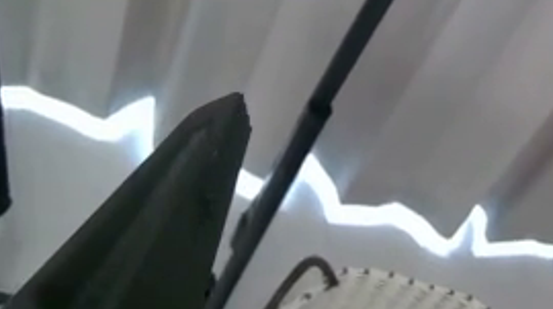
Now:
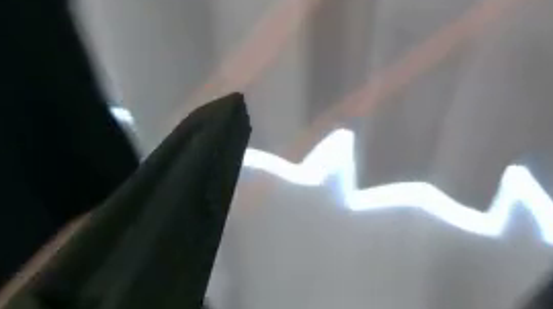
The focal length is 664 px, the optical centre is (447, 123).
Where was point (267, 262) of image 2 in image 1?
[50, 202]
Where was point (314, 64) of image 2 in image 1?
[131, 15]
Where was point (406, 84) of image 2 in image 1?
[214, 46]
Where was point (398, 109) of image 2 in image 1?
[203, 72]
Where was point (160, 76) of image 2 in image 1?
out of view
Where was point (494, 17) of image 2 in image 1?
out of view
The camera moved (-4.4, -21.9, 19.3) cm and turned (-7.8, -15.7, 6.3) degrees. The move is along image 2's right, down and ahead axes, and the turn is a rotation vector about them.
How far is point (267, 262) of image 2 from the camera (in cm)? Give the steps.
Same point in image 1: (50, 202)
Lens distortion: too large to triangulate
Depth ≈ 118.1 cm
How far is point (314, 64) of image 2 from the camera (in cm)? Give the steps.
Same point in image 1: (131, 15)
Lens distortion: small
Without the rotation = (131, 15) rotated by (7.8, 15.7, -6.3) degrees = (314, -43)
Shift in y = -43 − 64 = -107 px
Pixels from centre = -43 − 123 = -166 px
Depth = (focal length × move down − pixels from centre × move ahead) ÷ shift = (664 × (-21.9) − (-166) × 19.3) ÷ (-107) = (-14541.6 − (-3203.8)) ÷ (-107) = -11337.8 ÷ (-107) = 106.0 cm
